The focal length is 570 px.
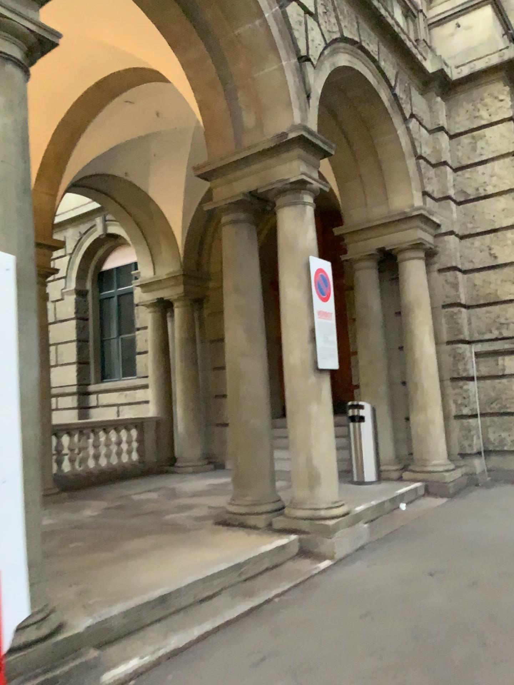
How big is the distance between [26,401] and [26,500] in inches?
18.1

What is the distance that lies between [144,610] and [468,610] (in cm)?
197

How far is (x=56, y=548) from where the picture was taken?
4363 millimetres

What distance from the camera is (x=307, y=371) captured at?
4957 millimetres

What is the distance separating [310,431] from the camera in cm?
494

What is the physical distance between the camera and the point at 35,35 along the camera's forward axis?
2945mm

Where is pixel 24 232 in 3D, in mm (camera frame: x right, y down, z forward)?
(-1138, -502, 2797)

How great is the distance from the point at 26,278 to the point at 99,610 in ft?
6.06

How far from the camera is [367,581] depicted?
13.3ft

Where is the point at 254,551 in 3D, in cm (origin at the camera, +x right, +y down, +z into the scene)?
(-1, 162, 427)

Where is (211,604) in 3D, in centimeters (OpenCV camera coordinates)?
(-28, 173, 365)

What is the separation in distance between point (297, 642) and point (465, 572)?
5.23ft

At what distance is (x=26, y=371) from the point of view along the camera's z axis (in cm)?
274

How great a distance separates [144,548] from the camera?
14.4 feet

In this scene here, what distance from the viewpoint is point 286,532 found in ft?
15.9

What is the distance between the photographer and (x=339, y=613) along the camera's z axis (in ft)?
11.6
